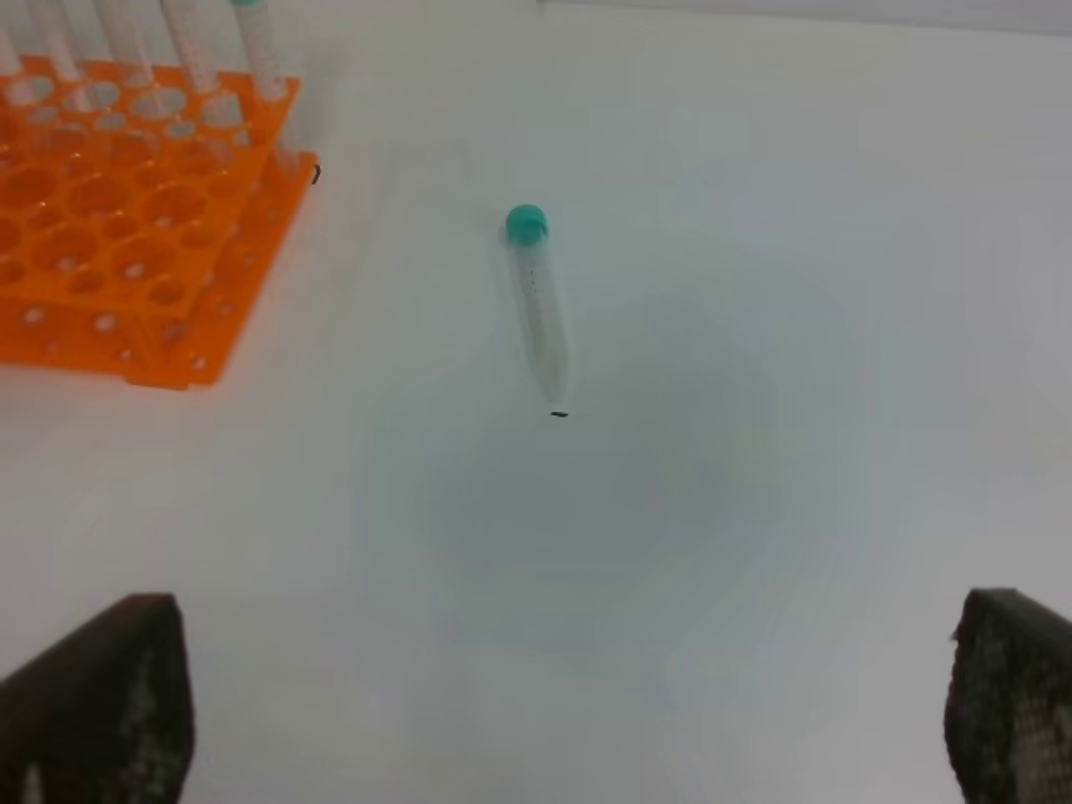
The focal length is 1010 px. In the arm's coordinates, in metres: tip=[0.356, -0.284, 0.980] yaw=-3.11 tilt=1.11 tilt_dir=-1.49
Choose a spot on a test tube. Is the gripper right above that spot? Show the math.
Test tube: at (540, 319)
Where the gripper would land: below the picture
Error right in the picture: about -0.021 m
Error up in the picture: about 0.311 m
Picture right, in the arm's axes = (cos(yaw), sin(yaw)) = (cos(-3.11), sin(-3.11)) = (-1.000, -0.032)
Picture up, in the arm's axes = (-sin(yaw), cos(yaw)) = (0.032, -1.000)
Move = error right * picture right + error up * picture up = -0.021 * (-1.000, -0.032) + 0.311 * (0.032, -1.000) = (0.031, -0.310) m
Goal = tip + move = (0.356, -0.284) + (0.031, -0.310) = (0.387, -0.594) m
Length of the move = sqrt(0.031^2 + (-0.310)^2) = 0.312 m
Lined up (within 0.02 m)? 0.312 >= 0.02, so no
